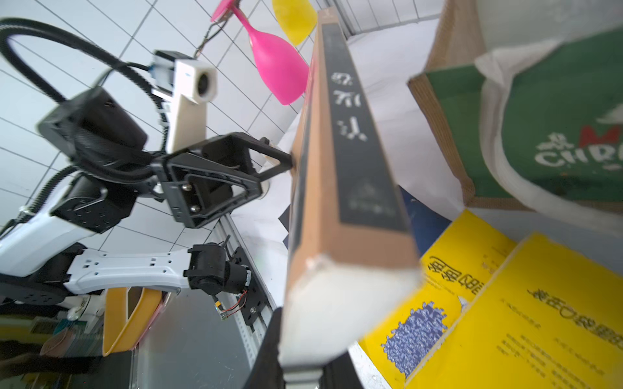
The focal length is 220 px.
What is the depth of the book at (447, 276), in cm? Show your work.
Physical size ≈ 20.7 cm
Endpoints: (376, 367), (489, 225)
Size in pixels = √((489 - 376)² + (367 - 225)²) = 181 px
Depth = focal length · physical size / size in pixels = 220 · 20.7 / 181 = 25.2 cm
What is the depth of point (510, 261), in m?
0.223
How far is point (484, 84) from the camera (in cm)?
14.1
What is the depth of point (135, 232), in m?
0.665
